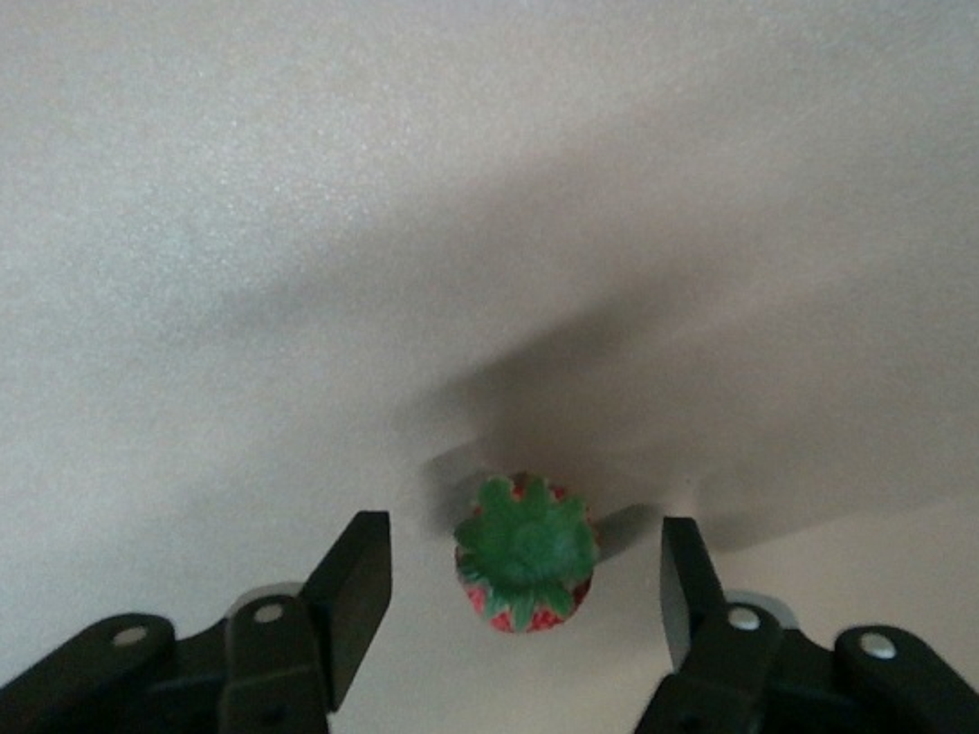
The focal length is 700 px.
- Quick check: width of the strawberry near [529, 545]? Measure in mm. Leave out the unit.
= 29
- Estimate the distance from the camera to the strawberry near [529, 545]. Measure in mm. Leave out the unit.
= 140
